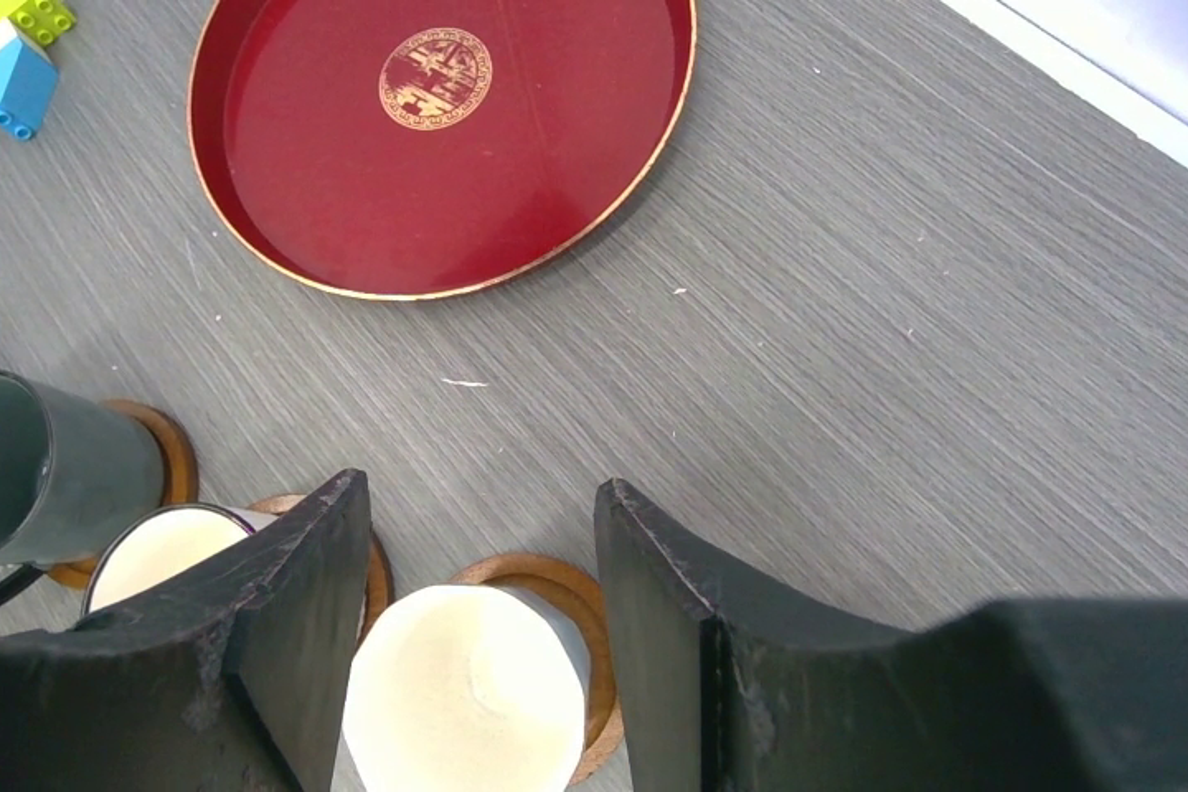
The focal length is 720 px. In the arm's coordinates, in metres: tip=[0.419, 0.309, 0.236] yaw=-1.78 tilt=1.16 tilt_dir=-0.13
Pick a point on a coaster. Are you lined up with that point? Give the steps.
Coaster: at (558, 581)
Where the gripper would land, going straight down: (558, 558)
Error right in the image ≈ 0.000 m
Error up in the image ≈ -0.011 m
Image right, in the arm's axes = (cos(yaw), sin(yaw)) = (cos(-1.78), sin(-1.78)) = (-0.208, -0.978)
Image up, in the arm's axes = (-sin(yaw), cos(yaw)) = (0.978, -0.208)
Move = error right × image right + error up × image up = 0.000 × (-0.208, -0.978) + (-0.011) × (0.978, -0.208) = (-0.011, 0.002) m
New position = tip + move = (0.419, 0.309) + (-0.011, 0.002) = (0.408, 0.311) m
Length of the move = √((-0.011)² + 0.002²) = 0.011 m
Lined up (within 0.02 m)? 0.011 < 0.02, so yes
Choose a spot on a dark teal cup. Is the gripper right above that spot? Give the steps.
Dark teal cup: at (23, 469)
Where the gripper would land, going straight down: (558, 558)
Error right in the image ≈ -0.284 m
Error up in the image ≈ 0.048 m
Image right, in the arm's axes = (cos(yaw), sin(yaw)) = (cos(-1.78), sin(-1.78)) = (-0.208, -0.978)
Image up, in the arm's axes = (-sin(yaw), cos(yaw)) = (0.978, -0.208)
Move = error right × image right + error up × image up = -0.284 × (-0.208, -0.978) + 0.048 × (0.978, -0.208) = (0.106, 0.268) m
New position = tip + move = (0.419, 0.309) + (0.106, 0.268) = (0.525, 0.577) m
Length of the move = √(0.106² + 0.268²) = 0.288 m
Lined up (within 0.02 m)? 0.288 ≥ 0.02, so no
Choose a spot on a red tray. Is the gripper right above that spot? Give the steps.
Red tray: at (428, 132)
Where the gripper would land, going straight down: (558, 558)
Error right in the image ≈ -0.071 m
Error up in the image ≈ 0.247 m
Image right, in the arm's axes = (cos(yaw), sin(yaw)) = (cos(-1.78), sin(-1.78)) = (-0.208, -0.978)
Image up, in the arm's axes = (-sin(yaw), cos(yaw)) = (0.978, -0.208)
Move = error right × image right + error up × image up = -0.071 × (-0.208, -0.978) + 0.247 × (0.978, -0.208) = (0.256, 0.018) m
New position = tip + move = (0.419, 0.309) + (0.256, 0.018) = (0.675, 0.327) m
Length of the move = √(0.256² + 0.018²) = 0.257 m
Lined up (within 0.02 m)? 0.257 ≥ 0.02, so no
